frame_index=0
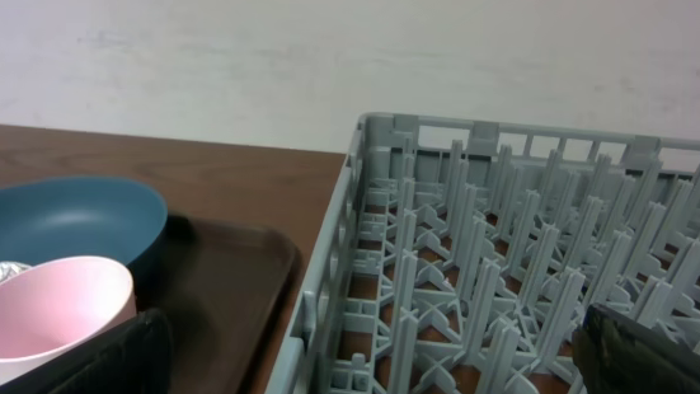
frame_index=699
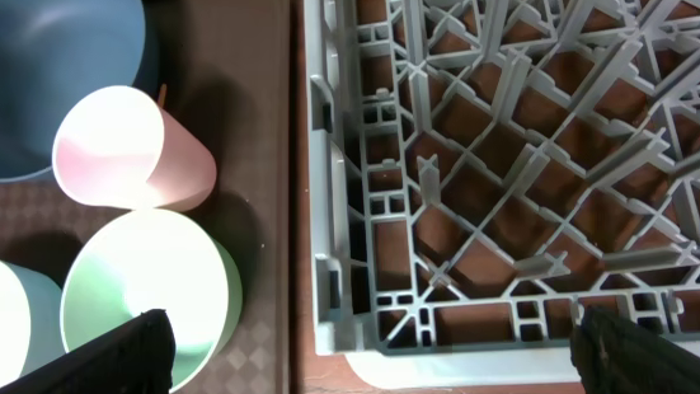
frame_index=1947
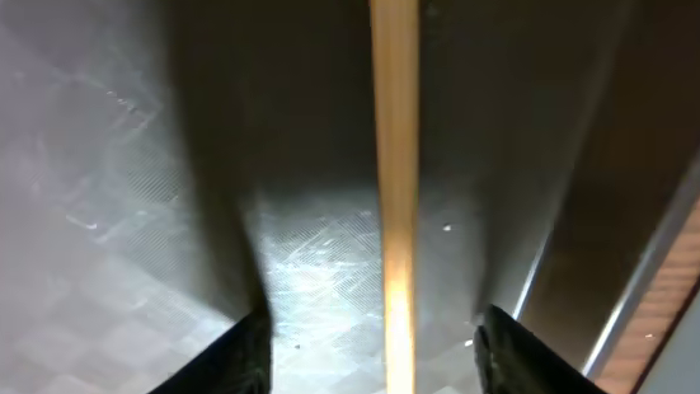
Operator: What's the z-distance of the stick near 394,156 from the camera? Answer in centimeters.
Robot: 7.5
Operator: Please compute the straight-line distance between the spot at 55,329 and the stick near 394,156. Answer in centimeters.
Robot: 8.6
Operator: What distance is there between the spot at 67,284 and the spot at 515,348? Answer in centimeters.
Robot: 9.1
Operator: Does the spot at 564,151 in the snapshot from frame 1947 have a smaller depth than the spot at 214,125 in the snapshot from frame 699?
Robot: Yep
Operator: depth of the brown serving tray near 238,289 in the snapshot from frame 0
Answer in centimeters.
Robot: 36.1
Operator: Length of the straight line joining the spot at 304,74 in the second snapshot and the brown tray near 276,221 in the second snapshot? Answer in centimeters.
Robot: 12.0
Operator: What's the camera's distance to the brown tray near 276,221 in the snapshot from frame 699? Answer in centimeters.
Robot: 31.2
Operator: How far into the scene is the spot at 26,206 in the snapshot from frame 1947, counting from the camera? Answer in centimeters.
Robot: 8.0
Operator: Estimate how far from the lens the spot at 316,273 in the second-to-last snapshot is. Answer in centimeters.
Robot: 19.8
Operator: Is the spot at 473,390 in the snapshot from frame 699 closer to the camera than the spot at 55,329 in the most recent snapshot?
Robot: Nope
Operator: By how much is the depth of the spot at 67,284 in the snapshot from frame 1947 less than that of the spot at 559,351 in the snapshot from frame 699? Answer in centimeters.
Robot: 13.9
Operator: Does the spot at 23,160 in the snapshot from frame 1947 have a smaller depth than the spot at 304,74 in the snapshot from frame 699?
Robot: Yep
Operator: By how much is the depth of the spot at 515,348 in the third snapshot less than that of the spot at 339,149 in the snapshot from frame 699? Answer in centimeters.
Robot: 16.5
